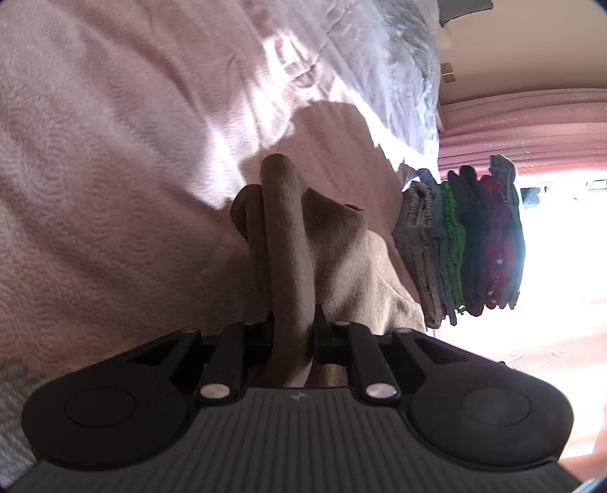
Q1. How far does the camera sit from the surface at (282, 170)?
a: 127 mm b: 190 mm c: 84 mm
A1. a

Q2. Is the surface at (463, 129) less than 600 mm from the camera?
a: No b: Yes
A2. a

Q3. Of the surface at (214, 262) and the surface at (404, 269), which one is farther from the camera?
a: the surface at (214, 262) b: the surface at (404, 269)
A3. b

